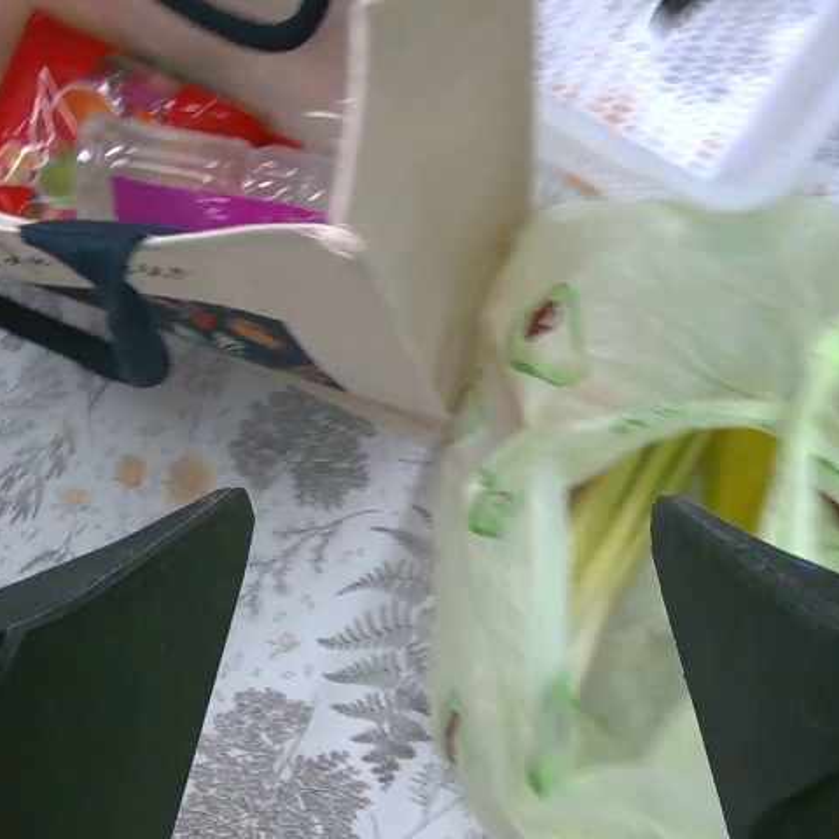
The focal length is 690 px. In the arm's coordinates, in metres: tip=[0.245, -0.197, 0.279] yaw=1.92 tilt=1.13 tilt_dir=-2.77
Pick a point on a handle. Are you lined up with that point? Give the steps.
Handle: pixel (284, 35)
Spot straight below the gripper: (474, 568)
Gap right in the image ≈ -0.090 m
Gap up in the image ≈ 0.252 m
Image right, in the arm's axes = (cos(yaw), sin(yaw)) = (cos(1.92), sin(1.92)) = (-0.342, 0.940)
Image up, in the arm's axes = (-sin(yaw), cos(yaw)) = (-0.940, -0.342)
Move = gap right × image right + gap up × image up = -0.090 × (-0.342, 0.940) + 0.252 × (-0.940, -0.342) = (-0.206, -0.171) m
New position = tip + move = (0.245, -0.197) + (-0.206, -0.171) = (0.039, -0.368) m
Distance to move = √((-0.206)² + (-0.171)²) = 0.268 m
Lined up (within 0.02 m)? 0.268 ≥ 0.02, so no
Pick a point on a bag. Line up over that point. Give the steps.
Bag: pixel (408, 88)
Spot straight below the gripper: (474, 568)
Gap right in the image ≈ -0.016 m
Gap up in the image ≈ 0.143 m
Image right, in the arm's axes = (cos(yaw), sin(yaw)) = (cos(1.92), sin(1.92)) = (-0.342, 0.940)
Image up, in the arm's axes = (-sin(yaw), cos(yaw)) = (-0.940, -0.342)
Move = gap right × image right + gap up × image up = -0.016 × (-0.342, 0.940) + 0.143 × (-0.940, -0.342) = (-0.129, -0.064) m
New position = tip + move = (0.245, -0.197) + (-0.129, -0.064) = (0.116, -0.261) m
Distance to move = √((-0.129)² + (-0.064)²) = 0.144 m
Lined up before moving (within 0.02 m)? 0.144 ≥ 0.02, so no
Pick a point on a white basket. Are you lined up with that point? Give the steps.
White basket: pixel (715, 109)
Spot straight below the gripper: (474, 568)
Gap right in the image ≈ 0.163 m
Gap up in the image ≈ 0.298 m
Image right, in the arm's axes = (cos(yaw), sin(yaw)) = (cos(1.92), sin(1.92)) = (-0.342, 0.940)
Image up, in the arm's axes = (-sin(yaw), cos(yaw)) = (-0.940, -0.342)
Move = gap right × image right + gap up × image up = 0.163 × (-0.342, 0.940) + 0.298 × (-0.940, -0.342) = (-0.336, 0.051) m
New position = tip + move = (0.245, -0.197) + (-0.336, 0.051) = (-0.091, -0.146) m
Distance to move = √((-0.336)² + 0.051²) = 0.340 m
Lined up (within 0.02 m)? 0.340 ≥ 0.02, so no
